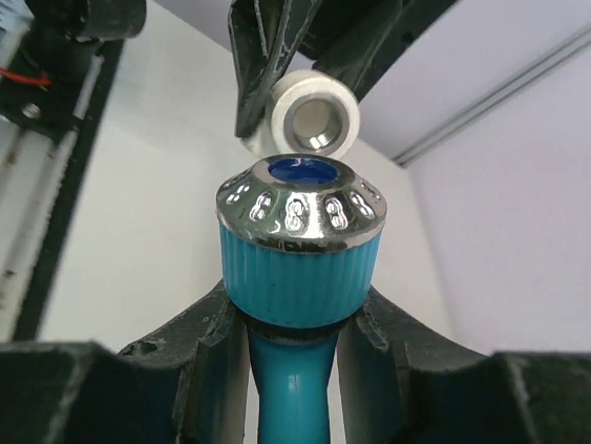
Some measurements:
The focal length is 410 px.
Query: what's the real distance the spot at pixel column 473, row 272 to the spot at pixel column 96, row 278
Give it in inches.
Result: Looks like 27.5 inches.
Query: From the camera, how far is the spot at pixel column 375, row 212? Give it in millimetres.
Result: I'd estimate 89 millimetres.
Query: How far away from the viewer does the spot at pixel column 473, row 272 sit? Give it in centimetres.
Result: Around 81.8 centimetres.
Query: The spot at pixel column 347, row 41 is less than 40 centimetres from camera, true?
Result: Yes.
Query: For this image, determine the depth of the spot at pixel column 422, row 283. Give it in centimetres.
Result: The depth is 80.9 centimetres.
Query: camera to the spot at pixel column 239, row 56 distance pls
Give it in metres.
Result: Close to 0.213 metres.
